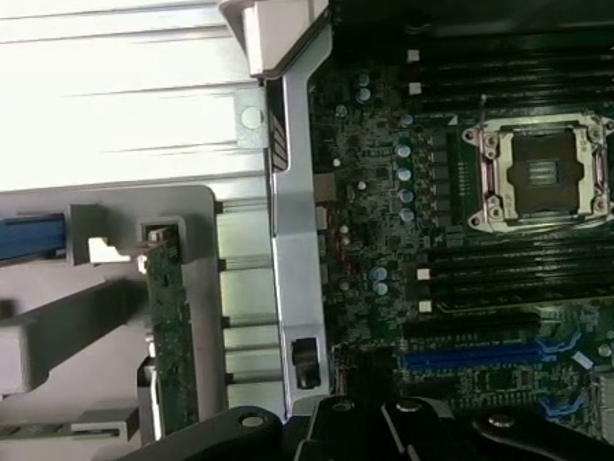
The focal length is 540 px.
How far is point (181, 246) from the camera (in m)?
0.327
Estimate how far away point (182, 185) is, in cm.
36.6
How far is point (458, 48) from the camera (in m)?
0.344
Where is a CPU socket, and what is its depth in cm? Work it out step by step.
Pixel: (543, 162)
Edge pixels: (480, 176), (606, 168)
Apparent size = √((606 - 480)² + (176 - 168)²) = 126 px
True size ≈ 8.4 cm
Depth = focal length × true size / apparent size = 540 × 8.4 / 126 = 36.0 cm
